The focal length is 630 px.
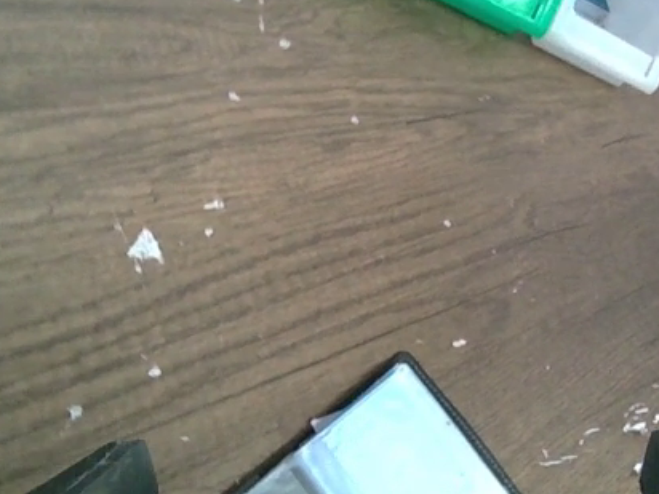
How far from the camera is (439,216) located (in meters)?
0.378

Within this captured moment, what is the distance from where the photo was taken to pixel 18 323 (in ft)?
0.843

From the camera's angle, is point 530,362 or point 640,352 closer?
point 530,362

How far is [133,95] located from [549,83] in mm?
335

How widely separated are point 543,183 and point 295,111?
0.187 meters

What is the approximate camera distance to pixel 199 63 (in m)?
0.361

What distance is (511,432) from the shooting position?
1.057 feet

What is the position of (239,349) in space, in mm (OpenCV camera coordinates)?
(-40, 46, 287)

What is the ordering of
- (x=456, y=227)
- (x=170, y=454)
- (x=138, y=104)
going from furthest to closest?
(x=456, y=227) > (x=138, y=104) > (x=170, y=454)

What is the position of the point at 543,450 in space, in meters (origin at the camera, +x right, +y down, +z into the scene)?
(0.114, 0.109, 0.325)

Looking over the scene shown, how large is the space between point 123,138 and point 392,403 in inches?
7.19

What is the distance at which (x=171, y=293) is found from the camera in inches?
11.33

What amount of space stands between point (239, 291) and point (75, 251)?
0.236 feet

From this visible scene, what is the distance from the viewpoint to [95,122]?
31.6 cm

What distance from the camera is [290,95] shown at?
377 millimetres

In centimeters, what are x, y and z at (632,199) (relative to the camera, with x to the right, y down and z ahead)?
(23.9, -3.8, 47.3)

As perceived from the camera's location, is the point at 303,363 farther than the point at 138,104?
No

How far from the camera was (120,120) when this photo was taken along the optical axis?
321mm

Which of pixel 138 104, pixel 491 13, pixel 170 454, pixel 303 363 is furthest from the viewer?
pixel 491 13

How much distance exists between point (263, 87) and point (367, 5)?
0.433ft

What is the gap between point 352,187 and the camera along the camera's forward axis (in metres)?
0.361

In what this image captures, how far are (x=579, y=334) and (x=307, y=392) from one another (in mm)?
187
